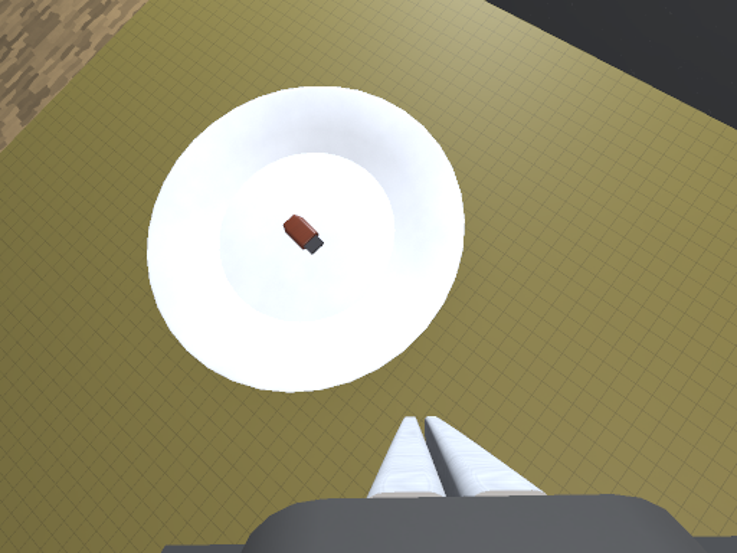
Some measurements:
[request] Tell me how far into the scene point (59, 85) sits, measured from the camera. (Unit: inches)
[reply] 65.3 inches
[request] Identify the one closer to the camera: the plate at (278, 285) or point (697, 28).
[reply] the plate at (278, 285)
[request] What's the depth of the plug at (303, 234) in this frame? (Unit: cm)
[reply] 40.6 centimeters
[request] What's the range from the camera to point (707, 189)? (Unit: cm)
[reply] 38.5 centimeters
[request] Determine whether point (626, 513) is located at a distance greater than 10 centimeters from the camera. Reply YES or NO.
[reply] NO
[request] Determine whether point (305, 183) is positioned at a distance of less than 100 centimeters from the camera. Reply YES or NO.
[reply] YES
